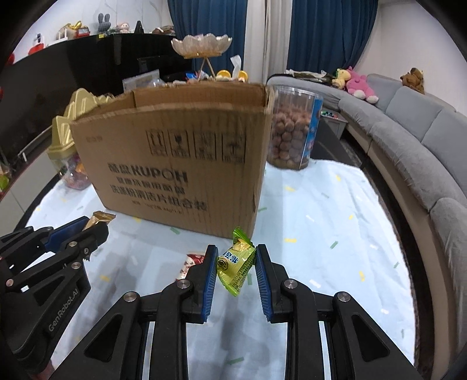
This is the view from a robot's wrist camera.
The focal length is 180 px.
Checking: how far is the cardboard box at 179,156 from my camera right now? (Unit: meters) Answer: 0.137 m
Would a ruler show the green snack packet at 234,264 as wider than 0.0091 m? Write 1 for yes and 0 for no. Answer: 1
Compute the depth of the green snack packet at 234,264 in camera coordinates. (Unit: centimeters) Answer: 10.8 cm
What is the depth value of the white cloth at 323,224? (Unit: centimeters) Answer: 22.8 cm
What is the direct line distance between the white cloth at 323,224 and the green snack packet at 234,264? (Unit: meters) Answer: 0.172 m
